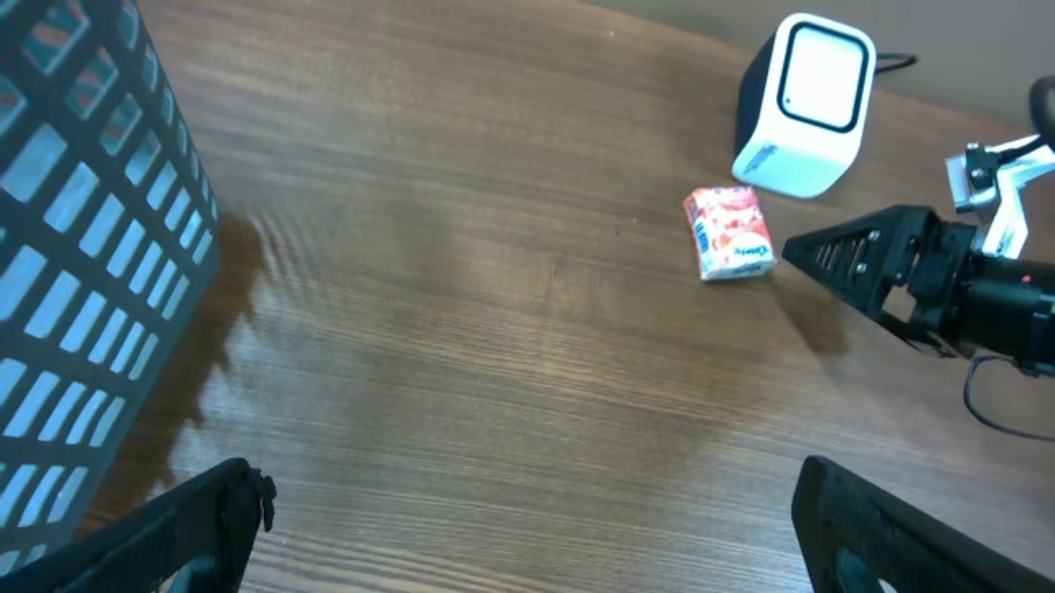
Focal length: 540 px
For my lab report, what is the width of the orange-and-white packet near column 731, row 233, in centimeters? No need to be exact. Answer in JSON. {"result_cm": 5}
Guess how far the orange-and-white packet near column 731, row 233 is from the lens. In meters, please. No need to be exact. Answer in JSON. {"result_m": 0.41}
